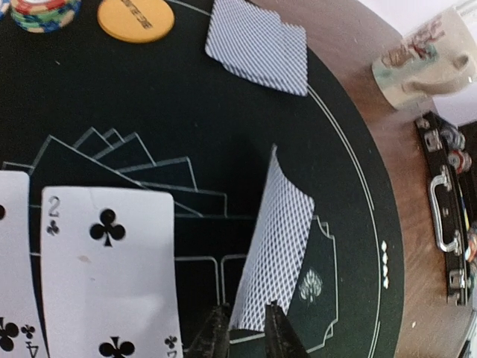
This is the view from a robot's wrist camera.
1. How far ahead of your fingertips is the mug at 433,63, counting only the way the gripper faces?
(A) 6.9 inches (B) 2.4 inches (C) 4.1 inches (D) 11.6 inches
(A) 6.9 inches
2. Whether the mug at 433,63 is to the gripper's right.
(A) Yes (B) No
(A) Yes
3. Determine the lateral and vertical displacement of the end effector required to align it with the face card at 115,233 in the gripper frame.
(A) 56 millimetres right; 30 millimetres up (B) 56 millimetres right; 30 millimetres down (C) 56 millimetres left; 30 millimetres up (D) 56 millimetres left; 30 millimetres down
(C) 56 millimetres left; 30 millimetres up
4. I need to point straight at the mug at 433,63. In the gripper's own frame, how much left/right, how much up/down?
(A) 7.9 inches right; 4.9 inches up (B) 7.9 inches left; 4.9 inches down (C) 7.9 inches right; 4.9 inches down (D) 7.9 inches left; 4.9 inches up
(A) 7.9 inches right; 4.9 inches up
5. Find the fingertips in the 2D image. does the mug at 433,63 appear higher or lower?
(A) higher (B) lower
(A) higher
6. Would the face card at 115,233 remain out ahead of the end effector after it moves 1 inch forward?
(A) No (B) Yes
(A) No
